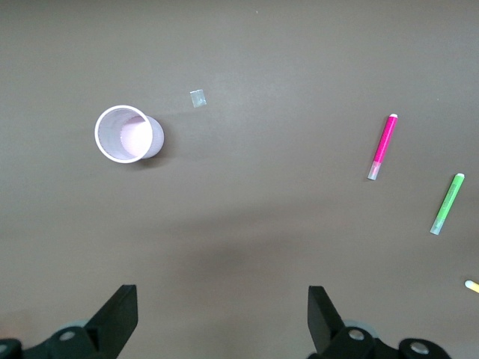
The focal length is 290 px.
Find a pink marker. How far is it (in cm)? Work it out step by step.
Location: (388, 131)
Endpoints: (372, 178), (394, 113)
Apparent span = √((394 - 372)² + (178 - 113)²) = 69 px
Real span ≈ 13.0 cm
Depth = focal length × real span / apparent span = 290 × 13.0 / 69 = 54.6 cm
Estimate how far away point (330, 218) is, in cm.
57.9
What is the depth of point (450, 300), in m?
0.618
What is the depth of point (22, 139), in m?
0.533
